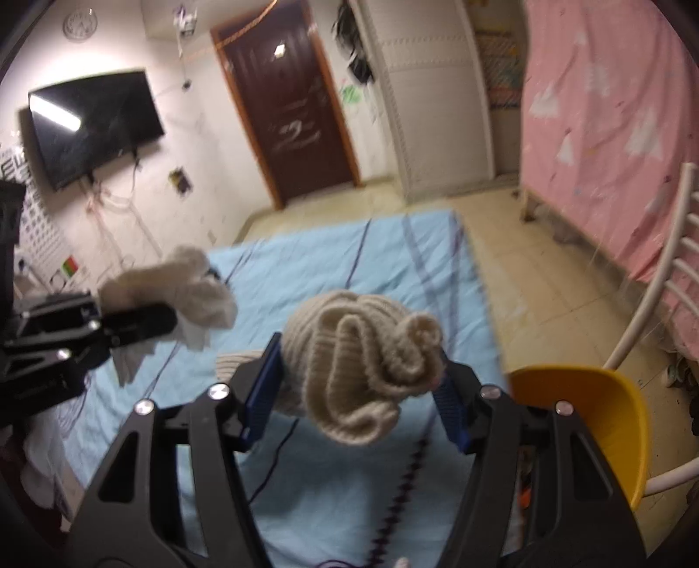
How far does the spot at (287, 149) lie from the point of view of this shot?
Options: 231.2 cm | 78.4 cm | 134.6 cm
231.2 cm

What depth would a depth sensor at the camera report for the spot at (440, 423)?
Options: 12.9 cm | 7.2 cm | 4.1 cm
12.9 cm

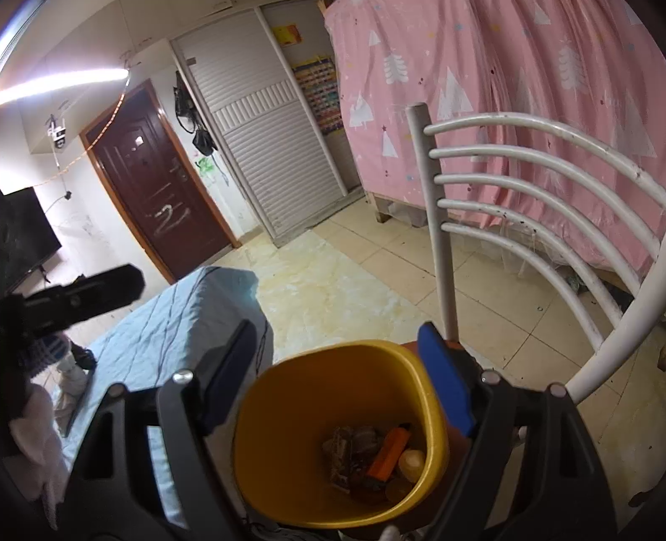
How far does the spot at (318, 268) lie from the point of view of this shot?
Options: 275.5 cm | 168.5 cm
168.5 cm

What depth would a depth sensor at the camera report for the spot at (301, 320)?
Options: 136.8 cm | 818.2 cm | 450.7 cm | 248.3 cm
136.8 cm

